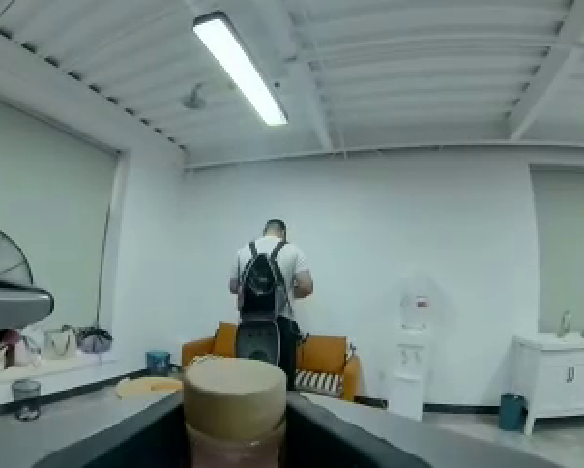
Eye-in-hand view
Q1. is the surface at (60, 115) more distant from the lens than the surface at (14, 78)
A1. yes

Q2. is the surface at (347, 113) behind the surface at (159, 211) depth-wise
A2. no

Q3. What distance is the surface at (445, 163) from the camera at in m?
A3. 3.12

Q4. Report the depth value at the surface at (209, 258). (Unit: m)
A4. 3.66

